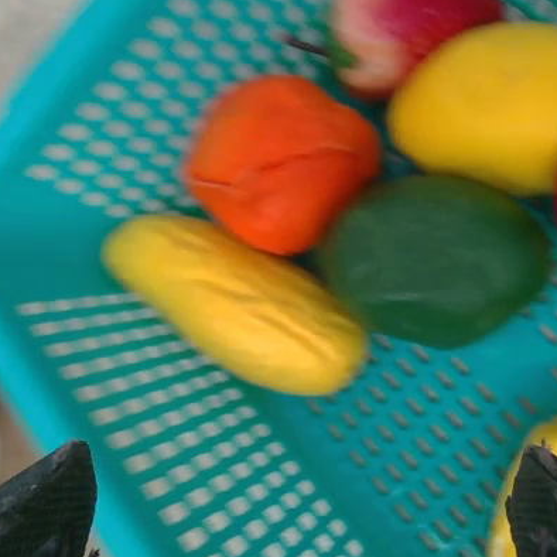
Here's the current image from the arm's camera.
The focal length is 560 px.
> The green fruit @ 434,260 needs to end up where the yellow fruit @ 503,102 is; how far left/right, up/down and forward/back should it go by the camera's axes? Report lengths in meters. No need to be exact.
Right 0.02 m, then up 0.05 m, then back 0.00 m
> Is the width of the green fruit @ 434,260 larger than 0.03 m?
Yes
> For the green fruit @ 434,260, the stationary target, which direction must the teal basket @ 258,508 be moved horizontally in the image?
Right
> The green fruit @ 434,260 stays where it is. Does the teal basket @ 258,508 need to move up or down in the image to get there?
Up
